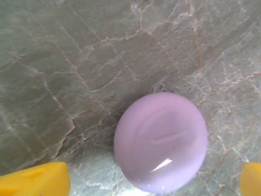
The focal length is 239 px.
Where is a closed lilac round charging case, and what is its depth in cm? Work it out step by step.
Position in the image: (161, 141)
Endpoints: (160, 92), (160, 193)
Apparent size = 193 - 92 = 101 px
Physical size ≈ 4.7 cm
Depth = focal length × physical size / apparent size = 239 × 4.7 / 101 = 11.1 cm
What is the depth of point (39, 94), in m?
0.106
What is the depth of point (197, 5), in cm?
13.9
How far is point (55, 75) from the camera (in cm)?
10.8
